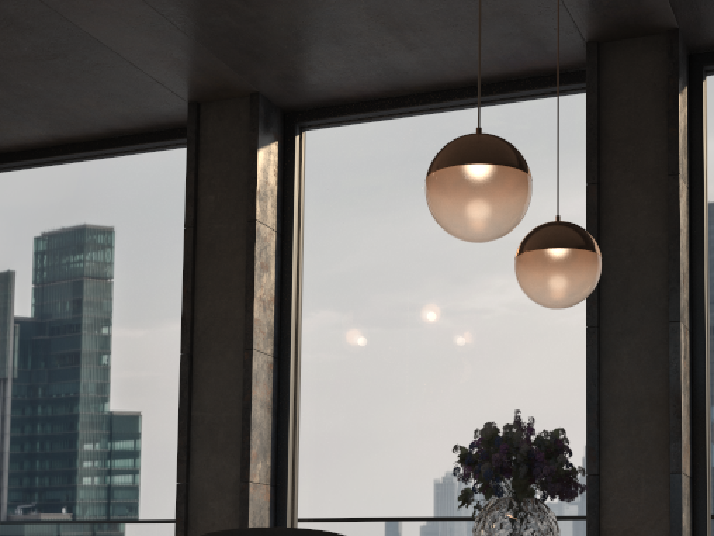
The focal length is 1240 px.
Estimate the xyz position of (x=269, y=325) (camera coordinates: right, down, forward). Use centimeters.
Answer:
(-41, 27, 581)

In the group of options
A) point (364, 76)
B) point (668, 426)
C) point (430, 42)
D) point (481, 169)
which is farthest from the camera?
point (364, 76)

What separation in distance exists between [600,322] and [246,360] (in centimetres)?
162

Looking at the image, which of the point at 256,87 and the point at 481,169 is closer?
the point at 481,169

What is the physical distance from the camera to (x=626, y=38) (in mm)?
5305

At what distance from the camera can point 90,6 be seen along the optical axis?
5.17 m

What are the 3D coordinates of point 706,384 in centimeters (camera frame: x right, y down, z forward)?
(143, 47, 504)

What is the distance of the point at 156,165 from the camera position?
646cm

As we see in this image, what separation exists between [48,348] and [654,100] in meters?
3.27

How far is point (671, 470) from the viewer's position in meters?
4.76

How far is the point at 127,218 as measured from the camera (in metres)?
6.46

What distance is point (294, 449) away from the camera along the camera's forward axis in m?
5.77

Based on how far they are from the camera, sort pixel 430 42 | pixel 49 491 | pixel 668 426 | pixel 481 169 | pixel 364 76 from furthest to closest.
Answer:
pixel 49 491, pixel 364 76, pixel 430 42, pixel 668 426, pixel 481 169

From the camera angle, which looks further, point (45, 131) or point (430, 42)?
point (45, 131)

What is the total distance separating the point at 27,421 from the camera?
21.1 feet

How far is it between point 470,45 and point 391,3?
493mm

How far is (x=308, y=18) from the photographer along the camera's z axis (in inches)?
206

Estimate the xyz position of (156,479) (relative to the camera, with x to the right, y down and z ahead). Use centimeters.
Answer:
(-98, 103, 604)

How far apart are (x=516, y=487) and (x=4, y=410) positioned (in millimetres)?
4264

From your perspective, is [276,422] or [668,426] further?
[276,422]

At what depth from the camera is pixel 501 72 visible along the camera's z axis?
5.67 m

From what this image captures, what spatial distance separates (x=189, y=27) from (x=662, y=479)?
8.70ft

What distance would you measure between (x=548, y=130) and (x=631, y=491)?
1.70 meters
